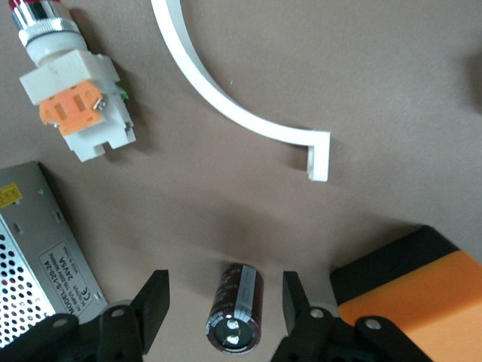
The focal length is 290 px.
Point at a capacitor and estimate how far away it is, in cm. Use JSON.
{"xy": [235, 309], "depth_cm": 15.4}
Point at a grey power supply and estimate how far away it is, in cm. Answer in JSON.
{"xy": [38, 248], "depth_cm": 17.2}
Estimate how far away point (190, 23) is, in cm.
15.7
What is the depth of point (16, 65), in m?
0.174
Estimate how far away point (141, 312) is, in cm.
11.9
